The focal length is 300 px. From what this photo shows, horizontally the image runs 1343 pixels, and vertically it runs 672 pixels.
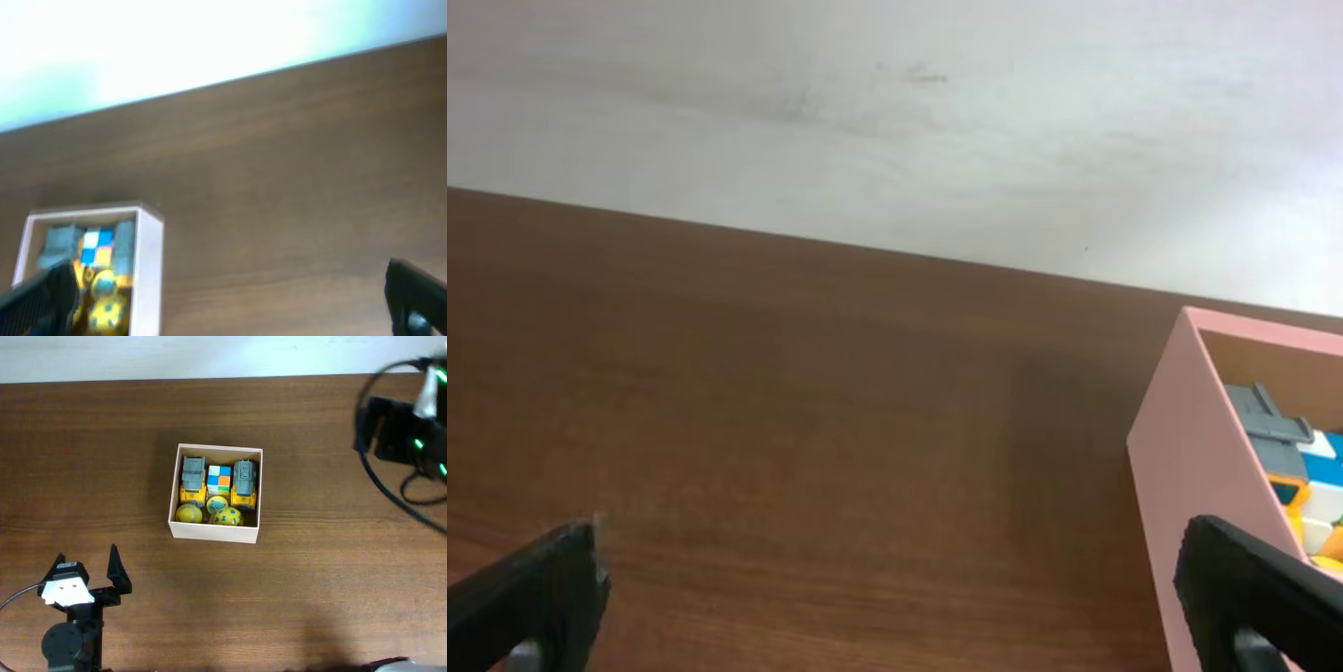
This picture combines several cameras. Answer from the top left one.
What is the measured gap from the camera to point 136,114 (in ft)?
2.106

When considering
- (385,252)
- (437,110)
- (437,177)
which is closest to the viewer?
(385,252)

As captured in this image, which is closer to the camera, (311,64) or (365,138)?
(365,138)

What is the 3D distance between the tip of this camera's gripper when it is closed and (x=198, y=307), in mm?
423

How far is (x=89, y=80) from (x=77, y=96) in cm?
5.9

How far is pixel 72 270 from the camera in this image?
90 millimetres

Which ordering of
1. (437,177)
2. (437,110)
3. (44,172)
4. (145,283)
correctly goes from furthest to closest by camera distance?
(44,172) > (437,110) > (437,177) > (145,283)

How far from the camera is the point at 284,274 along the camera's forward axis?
18.61 inches

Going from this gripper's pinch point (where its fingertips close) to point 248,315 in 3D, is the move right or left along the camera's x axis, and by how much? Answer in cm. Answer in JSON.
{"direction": "right", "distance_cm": 3.8}

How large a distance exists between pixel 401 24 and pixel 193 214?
531 mm

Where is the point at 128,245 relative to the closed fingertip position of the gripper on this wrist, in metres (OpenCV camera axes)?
(-0.144, 0.082, 0.362)

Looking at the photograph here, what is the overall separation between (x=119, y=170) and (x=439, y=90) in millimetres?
623

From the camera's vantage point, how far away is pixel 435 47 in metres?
0.593

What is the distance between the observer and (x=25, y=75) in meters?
0.551

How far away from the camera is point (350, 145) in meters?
0.540

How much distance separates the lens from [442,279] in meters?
0.436

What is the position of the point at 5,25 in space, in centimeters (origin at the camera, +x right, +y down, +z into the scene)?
(-33.4, -21.9, 45.9)

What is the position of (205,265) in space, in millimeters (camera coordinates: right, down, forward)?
(-30, 160, 497)

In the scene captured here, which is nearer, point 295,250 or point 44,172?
point 295,250

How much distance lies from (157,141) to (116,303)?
304 mm

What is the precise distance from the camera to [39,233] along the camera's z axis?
1.572 feet

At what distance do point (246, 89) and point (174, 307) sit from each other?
0.426 m

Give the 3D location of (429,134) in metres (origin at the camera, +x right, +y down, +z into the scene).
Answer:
(0.361, -0.058, 0.524)

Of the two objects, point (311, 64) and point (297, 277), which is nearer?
point (297, 277)

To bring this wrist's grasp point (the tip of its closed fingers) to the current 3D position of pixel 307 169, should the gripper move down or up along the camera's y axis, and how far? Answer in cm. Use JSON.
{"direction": "up", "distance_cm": 3.2}

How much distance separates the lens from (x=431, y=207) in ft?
1.566

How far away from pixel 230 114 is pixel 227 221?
0.215m
